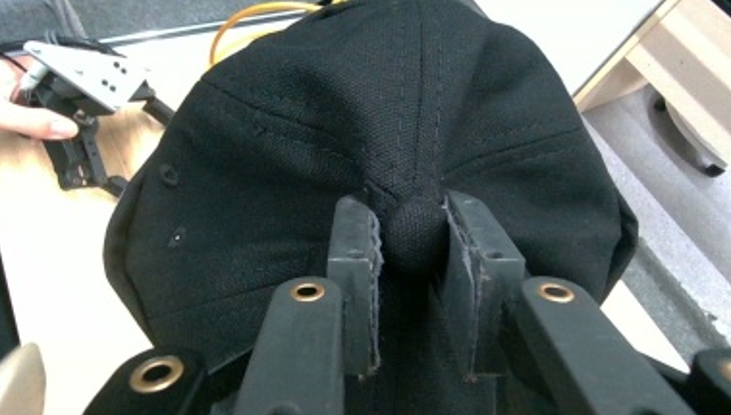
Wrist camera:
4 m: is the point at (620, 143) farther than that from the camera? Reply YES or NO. NO
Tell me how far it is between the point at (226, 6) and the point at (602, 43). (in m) 1.27 m or so.
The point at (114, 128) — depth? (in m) Roughly 0.45 m.
